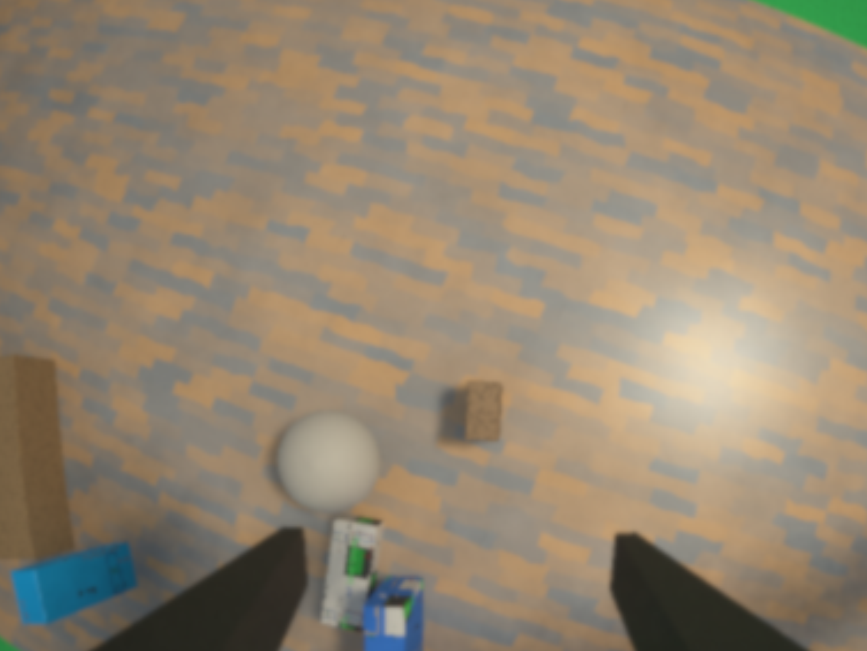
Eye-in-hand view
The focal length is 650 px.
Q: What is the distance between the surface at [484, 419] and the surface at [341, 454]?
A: 88 mm.
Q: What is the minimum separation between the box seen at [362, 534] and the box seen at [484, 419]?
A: 83 mm.
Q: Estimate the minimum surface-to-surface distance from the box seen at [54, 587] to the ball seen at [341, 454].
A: 160 mm.
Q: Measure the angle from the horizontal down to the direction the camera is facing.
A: 79 deg.
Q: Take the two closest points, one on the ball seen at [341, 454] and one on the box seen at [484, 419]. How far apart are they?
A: 57 mm.
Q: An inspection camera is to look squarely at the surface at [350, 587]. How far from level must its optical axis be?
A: 90 deg.
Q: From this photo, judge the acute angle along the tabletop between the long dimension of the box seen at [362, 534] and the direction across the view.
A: 81 deg.
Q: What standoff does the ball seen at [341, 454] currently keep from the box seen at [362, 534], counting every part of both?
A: 6 mm.
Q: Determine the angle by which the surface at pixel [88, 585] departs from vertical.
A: 0 deg.
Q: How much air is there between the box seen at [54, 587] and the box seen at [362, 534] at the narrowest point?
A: 162 mm.
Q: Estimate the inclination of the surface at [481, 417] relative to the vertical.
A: 90 deg.
